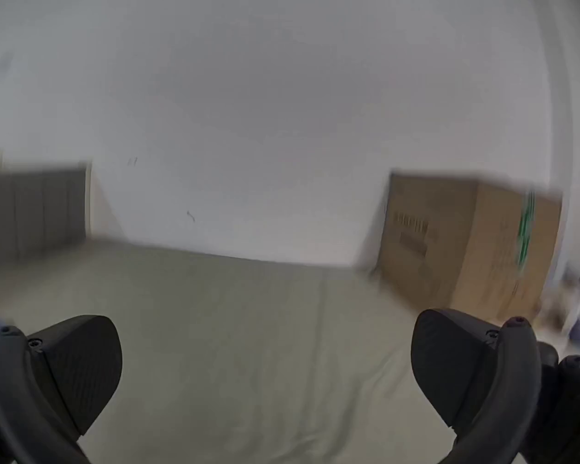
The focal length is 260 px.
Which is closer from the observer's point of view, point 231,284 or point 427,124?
point 231,284

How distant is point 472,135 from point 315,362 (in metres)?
1.381

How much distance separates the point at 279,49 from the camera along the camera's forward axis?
101.1cm

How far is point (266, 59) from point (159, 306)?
1.109 m

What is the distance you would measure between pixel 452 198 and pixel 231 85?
3.324 feet

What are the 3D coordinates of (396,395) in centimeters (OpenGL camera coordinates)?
(22.0, -33.7, -44.8)

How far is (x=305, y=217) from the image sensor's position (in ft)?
3.971

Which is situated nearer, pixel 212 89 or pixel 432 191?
pixel 432 191

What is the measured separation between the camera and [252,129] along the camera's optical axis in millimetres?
1097

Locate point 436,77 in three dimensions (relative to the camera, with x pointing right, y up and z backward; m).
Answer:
(0.799, 0.769, -1.079)

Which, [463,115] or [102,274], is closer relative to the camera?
[102,274]

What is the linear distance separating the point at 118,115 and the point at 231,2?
0.811 metres

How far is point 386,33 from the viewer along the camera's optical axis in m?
1.012

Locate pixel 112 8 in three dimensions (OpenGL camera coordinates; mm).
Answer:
(-966, 1208, -835)

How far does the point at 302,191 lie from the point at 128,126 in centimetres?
91.2

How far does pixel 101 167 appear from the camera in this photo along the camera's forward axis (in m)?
1.066

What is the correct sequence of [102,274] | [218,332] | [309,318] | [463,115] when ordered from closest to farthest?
[218,332] → [309,318] → [102,274] → [463,115]

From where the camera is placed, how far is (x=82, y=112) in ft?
3.208

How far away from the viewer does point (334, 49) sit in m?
1.027

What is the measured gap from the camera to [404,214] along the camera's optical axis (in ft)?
3.493

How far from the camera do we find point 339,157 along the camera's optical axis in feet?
3.798

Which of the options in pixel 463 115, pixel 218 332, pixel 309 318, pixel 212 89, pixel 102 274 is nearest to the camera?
pixel 218 332

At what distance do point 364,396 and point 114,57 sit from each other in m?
1.667
